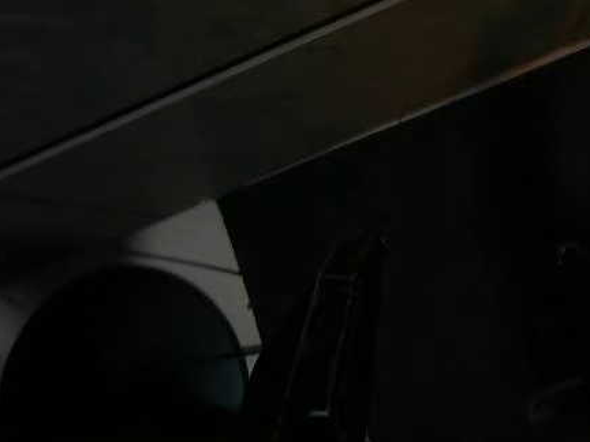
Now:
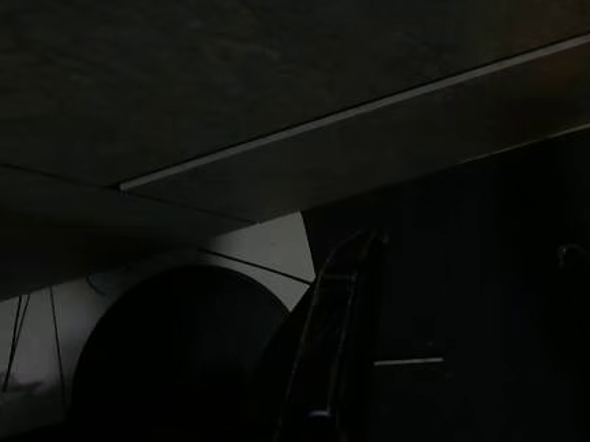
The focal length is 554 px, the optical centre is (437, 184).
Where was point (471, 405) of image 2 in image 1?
[403, 374]
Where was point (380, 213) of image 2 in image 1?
[295, 193]
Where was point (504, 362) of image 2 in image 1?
[431, 327]
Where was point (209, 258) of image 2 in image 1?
[130, 258]
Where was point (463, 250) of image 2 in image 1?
[381, 221]
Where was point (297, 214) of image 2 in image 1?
[211, 203]
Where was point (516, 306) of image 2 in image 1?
[439, 271]
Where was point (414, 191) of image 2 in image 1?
[327, 168]
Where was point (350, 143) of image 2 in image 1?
[221, 120]
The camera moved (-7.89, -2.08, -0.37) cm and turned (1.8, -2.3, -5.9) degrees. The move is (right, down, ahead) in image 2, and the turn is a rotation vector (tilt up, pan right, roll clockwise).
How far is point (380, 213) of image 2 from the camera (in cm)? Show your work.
Same point in image 1: (295, 193)
Lens distortion: small
Corrected for the turn = (295, 193) rotated by (-1.8, 2.3, 5.9) degrees = (317, 197)
Shift in x = 317 - 380 = -63 px
Pixels from centre = 317 - 437 = -120 px
Depth = (focal length × move right - pixels from centre × move ahead) / shift = (554 × (-7.89) - (-120) × (-0.37)) / (-63) = (-4371.06 - 44.4) / (-63) = -4415.46 / (-63) = 70.1 cm
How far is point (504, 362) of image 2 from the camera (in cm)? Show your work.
Same point in image 1: (431, 327)
Lens distortion: small
Corrected for the turn = (431, 327) rotated by (-1.8, 2.3, 5.9) degrees = (438, 345)
Shift in x = 438 - 504 = -66 px
Pixels from centre = 438 - 437 = 1 px
Depth = (focal length × move right - pixels from centre × move ahead) / shift = (554 × (-7.89) - 1 × (-0.37)) / (-66) = (-4371.06 - (-0.37)) / (-66) = -4370.69 / (-66) = 66.2 cm
